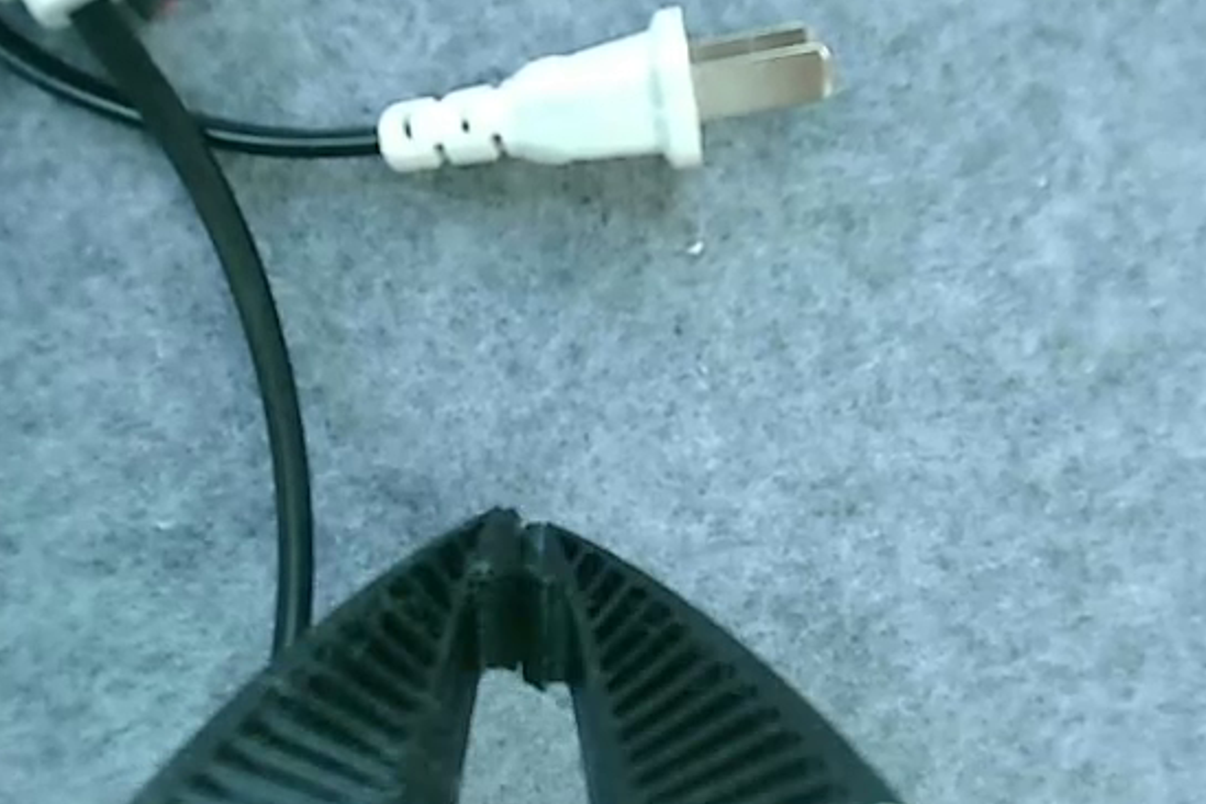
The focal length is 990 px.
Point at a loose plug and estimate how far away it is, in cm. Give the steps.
Location: (585, 102)
Endpoints: (452, 91), (832, 85)
Span in the image = sqrt((832 - 452)^2 + (91 - 85)^2) = 380 px
True span ≈ 4.7 cm
Distance from the camera = focal length * true span / span in the image = 990 * 4.7 / 380 = 12.2 cm
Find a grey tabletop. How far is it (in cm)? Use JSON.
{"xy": [1020, 385], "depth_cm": 14.2}
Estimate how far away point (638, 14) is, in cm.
13.4
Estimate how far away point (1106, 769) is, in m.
0.149
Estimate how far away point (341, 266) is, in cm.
13.8
